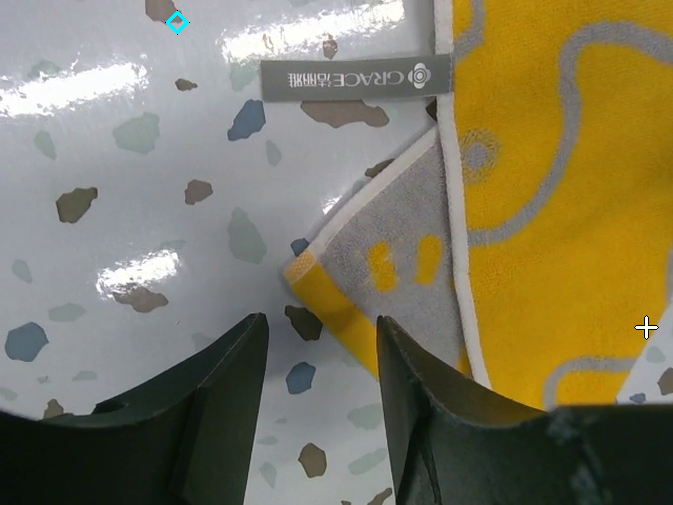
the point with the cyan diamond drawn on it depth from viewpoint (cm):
12.3
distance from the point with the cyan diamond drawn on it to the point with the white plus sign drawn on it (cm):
23.1
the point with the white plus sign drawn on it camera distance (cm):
19.2
